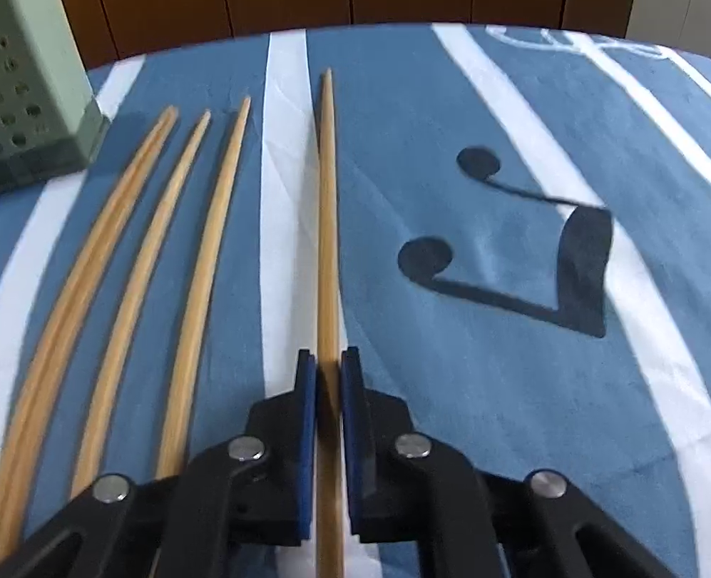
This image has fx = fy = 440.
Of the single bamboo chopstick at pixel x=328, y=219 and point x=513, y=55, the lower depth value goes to the single bamboo chopstick at pixel x=328, y=219.
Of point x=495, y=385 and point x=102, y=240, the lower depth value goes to point x=495, y=385.
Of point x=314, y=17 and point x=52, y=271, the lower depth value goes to point x=52, y=271.
